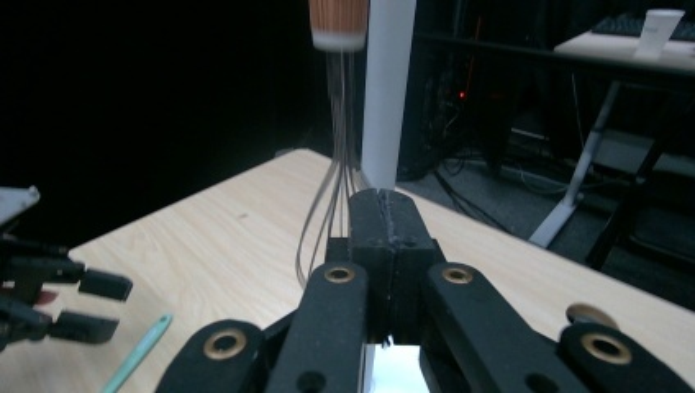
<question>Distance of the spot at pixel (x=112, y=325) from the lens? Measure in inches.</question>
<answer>Somewhere near 11 inches.</answer>
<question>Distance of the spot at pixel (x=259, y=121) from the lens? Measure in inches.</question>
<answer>Somewhere near 62 inches.</answer>
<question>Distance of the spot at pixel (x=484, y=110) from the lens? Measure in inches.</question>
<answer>Somewhere near 72 inches.</answer>
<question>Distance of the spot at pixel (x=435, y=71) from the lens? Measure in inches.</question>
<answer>Somewhere near 68 inches.</answer>
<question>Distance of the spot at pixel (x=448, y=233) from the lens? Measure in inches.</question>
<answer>Somewhere near 20 inches.</answer>
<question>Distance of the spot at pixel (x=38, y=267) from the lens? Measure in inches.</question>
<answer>Somewhere near 11 inches.</answer>
